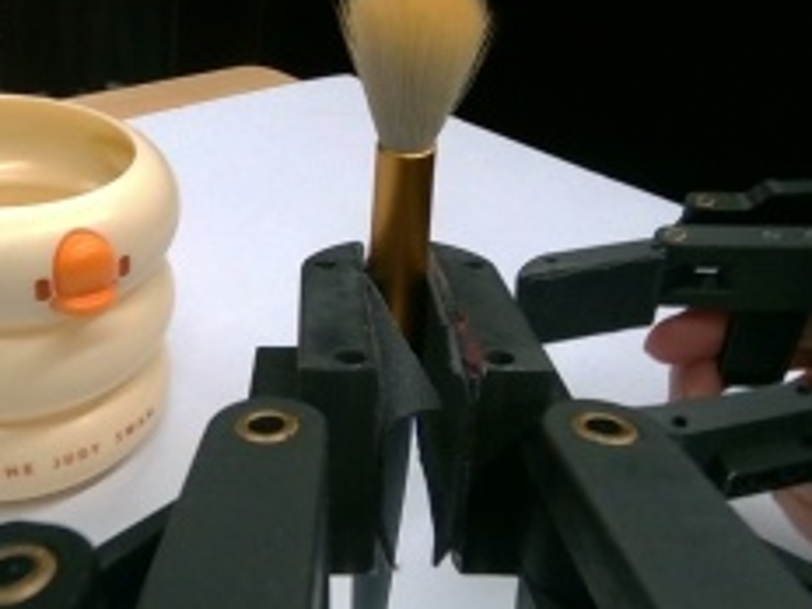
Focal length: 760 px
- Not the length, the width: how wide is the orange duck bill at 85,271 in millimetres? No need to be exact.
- 17 mm
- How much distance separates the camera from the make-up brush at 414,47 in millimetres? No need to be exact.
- 88 mm
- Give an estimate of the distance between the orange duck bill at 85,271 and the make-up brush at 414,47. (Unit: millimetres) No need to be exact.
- 126 mm
